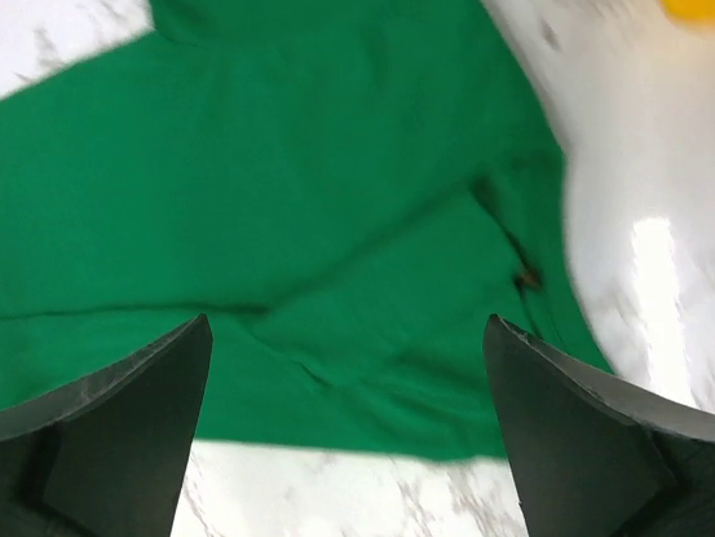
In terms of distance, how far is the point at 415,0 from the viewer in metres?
0.27

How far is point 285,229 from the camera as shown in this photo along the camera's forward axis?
13.35 inches

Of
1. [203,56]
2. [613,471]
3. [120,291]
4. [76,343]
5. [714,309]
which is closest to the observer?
[613,471]

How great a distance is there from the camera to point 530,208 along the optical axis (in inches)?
10.56

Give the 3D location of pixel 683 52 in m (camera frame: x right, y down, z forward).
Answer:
(0.151, -0.100, 0.232)

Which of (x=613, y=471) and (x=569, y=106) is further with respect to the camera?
(x=569, y=106)

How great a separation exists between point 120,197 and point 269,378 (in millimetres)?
189

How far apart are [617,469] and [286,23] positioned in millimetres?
305

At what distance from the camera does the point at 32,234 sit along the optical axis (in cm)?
46.0

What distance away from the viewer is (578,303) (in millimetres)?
272

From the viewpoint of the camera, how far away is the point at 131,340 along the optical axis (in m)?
0.43

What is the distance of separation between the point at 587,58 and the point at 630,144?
0.05m

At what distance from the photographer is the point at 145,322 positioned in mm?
413

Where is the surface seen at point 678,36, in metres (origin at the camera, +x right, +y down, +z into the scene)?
(0.149, -0.107, 0.232)

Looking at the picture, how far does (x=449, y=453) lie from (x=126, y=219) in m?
0.30

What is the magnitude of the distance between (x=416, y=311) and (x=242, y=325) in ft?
0.44

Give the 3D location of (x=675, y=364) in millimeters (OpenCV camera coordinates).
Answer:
(162, 49, 258)

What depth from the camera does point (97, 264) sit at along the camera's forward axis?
1.404 feet

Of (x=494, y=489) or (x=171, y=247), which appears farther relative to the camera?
(x=171, y=247)

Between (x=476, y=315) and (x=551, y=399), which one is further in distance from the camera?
(x=476, y=315)

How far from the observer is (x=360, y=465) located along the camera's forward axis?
35.3cm

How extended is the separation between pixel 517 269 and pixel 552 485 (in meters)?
0.19

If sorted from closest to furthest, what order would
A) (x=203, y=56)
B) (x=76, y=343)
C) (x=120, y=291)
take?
(x=203, y=56) < (x=120, y=291) < (x=76, y=343)
